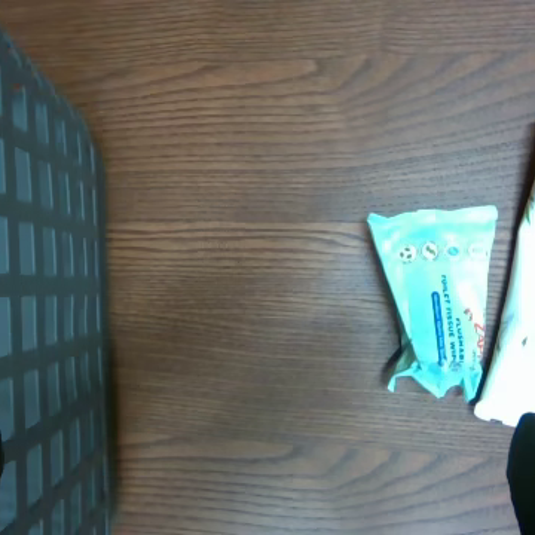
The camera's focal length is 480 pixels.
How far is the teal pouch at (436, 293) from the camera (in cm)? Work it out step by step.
Actual span ≈ 12.3 cm
Edge pixels: (432, 209), (442, 396)
Apparent span = √((442 - 432)² + (396 - 209)²) = 187 px
Distance from the camera = focal length × actual span / apparent span = 480 × 12.3 / 187 = 31.6 cm
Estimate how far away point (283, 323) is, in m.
0.357
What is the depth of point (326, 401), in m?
0.351
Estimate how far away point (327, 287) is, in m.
0.353
